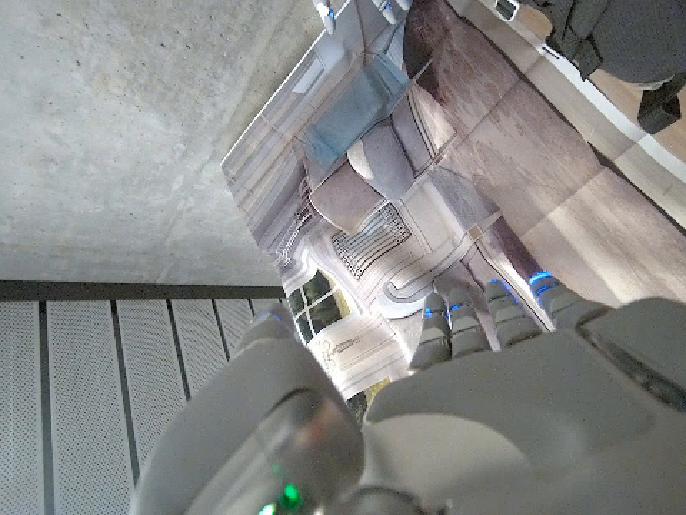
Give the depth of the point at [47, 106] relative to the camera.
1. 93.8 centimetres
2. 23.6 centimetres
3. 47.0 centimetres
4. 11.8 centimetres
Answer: 1
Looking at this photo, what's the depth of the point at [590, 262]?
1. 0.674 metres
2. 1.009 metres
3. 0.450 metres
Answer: 3
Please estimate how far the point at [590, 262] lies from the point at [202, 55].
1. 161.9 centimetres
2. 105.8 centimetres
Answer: 2
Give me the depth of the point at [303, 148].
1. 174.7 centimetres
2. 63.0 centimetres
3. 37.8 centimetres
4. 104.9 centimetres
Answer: 4
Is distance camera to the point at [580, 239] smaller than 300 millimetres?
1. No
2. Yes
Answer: 1
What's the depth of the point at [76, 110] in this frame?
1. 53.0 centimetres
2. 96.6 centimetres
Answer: 2
